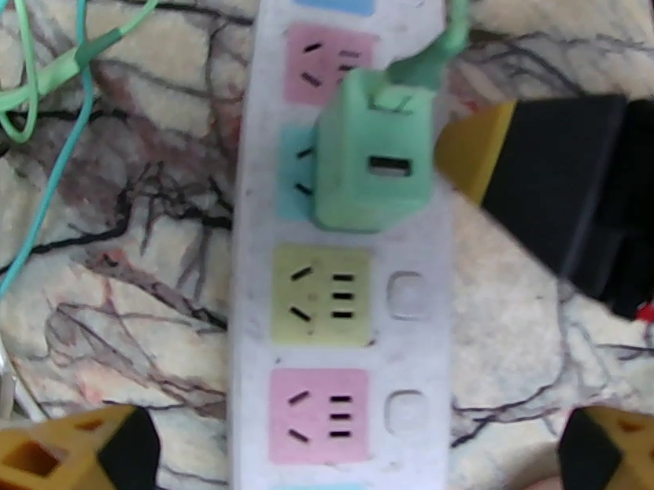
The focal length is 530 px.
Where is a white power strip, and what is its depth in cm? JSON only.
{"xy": [339, 323], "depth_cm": 17.2}
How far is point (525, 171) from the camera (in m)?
0.15
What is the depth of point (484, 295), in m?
0.22
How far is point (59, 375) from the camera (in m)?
0.16
